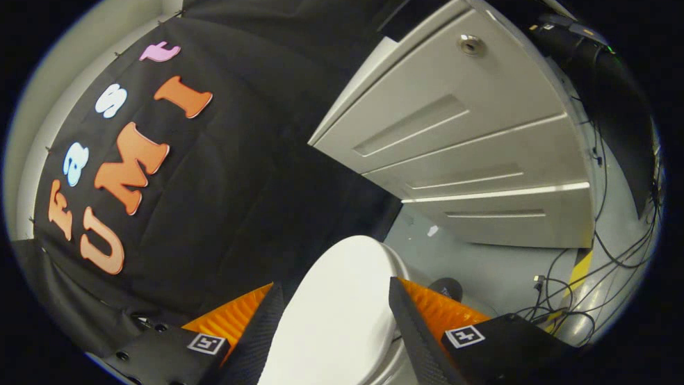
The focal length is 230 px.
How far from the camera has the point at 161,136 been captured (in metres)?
0.71

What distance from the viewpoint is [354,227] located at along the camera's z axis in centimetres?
103.8

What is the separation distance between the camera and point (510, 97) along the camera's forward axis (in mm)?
110

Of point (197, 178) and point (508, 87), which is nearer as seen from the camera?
point (508, 87)

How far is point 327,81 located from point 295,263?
3.243 feet

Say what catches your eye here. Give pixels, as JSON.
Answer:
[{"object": "grey floor", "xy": [494, 267]}, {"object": "white toilet lid", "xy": [328, 330]}, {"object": "pale panelled door", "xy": [473, 143]}]

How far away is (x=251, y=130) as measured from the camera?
2.837ft

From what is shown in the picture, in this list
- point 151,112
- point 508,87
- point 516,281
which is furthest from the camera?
point 151,112

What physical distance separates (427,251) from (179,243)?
0.95 metres

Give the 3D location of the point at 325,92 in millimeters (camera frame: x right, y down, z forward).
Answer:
(-74, -550, 990)

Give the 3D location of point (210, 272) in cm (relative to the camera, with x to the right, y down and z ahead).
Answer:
(-55.4, 38.7, 79.3)

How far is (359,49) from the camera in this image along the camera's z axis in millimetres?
1011

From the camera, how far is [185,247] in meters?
0.75

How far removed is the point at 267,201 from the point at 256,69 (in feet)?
2.35

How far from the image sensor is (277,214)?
2.959 feet

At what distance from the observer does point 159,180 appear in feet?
2.32

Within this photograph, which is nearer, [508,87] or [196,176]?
[508,87]

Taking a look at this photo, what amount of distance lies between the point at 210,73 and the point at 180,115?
0.899ft
